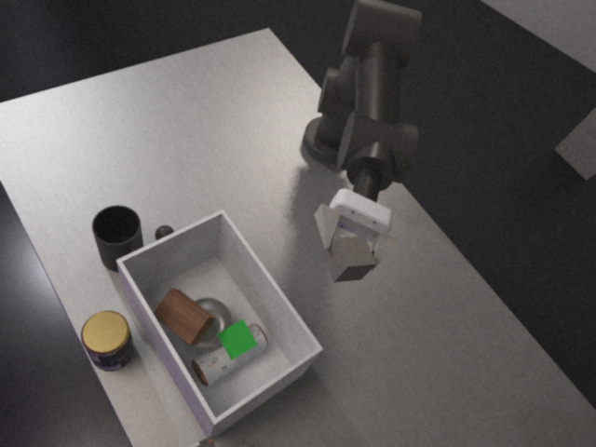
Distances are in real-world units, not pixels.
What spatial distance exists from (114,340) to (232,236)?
259mm

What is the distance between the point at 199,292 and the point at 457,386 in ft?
1.779

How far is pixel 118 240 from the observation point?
99.3cm

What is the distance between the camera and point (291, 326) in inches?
33.26

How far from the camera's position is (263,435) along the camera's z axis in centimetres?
86.5

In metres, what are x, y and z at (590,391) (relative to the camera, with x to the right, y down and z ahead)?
(1.068, 0.613, 1.809)

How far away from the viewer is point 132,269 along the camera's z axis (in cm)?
84.3

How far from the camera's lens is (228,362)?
86.7 centimetres

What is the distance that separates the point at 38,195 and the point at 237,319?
482 mm

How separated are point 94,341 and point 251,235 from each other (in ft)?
1.290

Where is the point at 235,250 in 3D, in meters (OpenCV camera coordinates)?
(-0.115, 0.050, 0.911)

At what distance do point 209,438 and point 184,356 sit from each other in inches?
9.09

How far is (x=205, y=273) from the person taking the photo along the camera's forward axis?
996 mm

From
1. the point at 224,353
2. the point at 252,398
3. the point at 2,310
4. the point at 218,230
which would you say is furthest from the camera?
the point at 2,310

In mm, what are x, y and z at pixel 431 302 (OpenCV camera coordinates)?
(288, 170, 1068)

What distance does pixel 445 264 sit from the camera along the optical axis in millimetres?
1125

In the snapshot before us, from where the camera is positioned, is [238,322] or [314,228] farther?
[314,228]

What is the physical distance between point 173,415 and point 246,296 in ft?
0.821

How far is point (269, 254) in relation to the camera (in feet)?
3.443

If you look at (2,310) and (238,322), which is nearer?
(238,322)

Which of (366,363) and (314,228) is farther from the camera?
(314,228)

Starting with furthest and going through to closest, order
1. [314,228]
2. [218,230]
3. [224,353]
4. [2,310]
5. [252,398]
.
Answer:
[2,310] → [314,228] → [218,230] → [224,353] → [252,398]

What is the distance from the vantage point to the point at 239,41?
1370 mm
